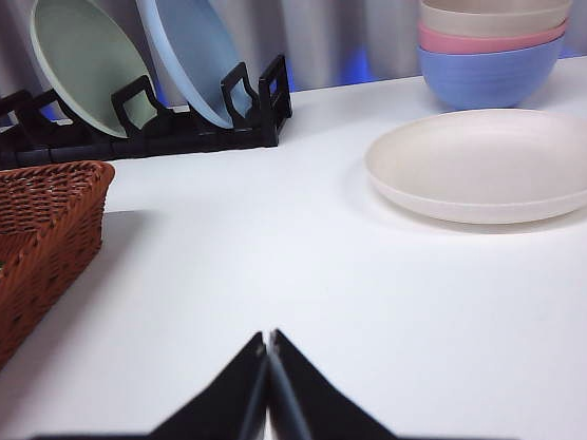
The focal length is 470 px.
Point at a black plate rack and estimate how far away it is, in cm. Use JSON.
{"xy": [36, 141], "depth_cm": 63.6}
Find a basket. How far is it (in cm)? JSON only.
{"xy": [32, 218], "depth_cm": 43.5}
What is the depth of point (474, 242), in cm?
33.9
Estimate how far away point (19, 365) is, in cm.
30.6
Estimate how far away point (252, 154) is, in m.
0.559
